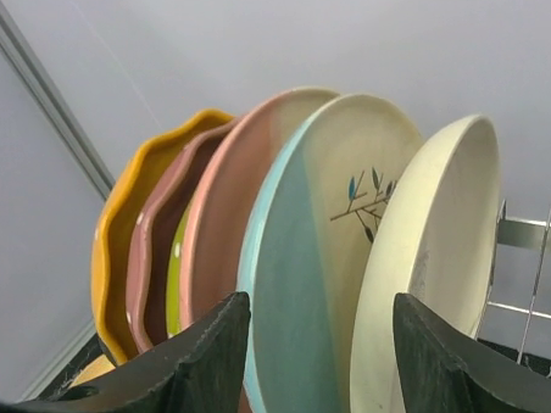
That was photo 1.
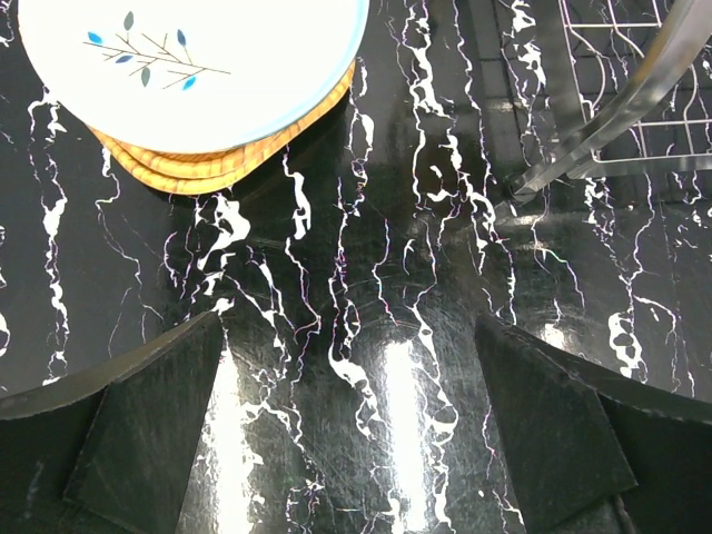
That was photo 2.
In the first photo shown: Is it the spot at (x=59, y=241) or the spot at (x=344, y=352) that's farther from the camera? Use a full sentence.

Comparing the spot at (x=344, y=352) and the spot at (x=59, y=241), the more distant object is the spot at (x=59, y=241).

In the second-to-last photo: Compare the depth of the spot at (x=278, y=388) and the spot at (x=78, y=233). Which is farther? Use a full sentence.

Of the two, the spot at (x=278, y=388) and the spot at (x=78, y=233), the farther is the spot at (x=78, y=233).

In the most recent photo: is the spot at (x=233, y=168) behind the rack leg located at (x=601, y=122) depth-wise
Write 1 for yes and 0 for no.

1

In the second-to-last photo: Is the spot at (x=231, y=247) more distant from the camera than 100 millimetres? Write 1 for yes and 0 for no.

1

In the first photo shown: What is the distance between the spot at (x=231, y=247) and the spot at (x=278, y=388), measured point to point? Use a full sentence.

The spot at (x=278, y=388) lies at a distance from the spot at (x=231, y=247) of about 63 millimetres.

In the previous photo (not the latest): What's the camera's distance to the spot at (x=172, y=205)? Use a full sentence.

In camera coordinates, the spot at (x=172, y=205) has a depth of 241 millimetres.

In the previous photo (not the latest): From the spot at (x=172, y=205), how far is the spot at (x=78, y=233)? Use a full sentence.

The direct distance between the spot at (x=172, y=205) and the spot at (x=78, y=233) works out to 734 millimetres.

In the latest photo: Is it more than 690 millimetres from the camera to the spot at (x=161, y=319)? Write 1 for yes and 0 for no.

0

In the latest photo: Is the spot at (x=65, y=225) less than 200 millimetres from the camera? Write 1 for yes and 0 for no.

0

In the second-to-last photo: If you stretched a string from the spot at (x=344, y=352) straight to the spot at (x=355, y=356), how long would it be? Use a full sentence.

In the real scene, the spot at (x=344, y=352) and the spot at (x=355, y=356) are separated by 52 millimetres, point to point.

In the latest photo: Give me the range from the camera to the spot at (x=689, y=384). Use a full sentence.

Measured from the camera, the spot at (x=689, y=384) is 338 millimetres away.

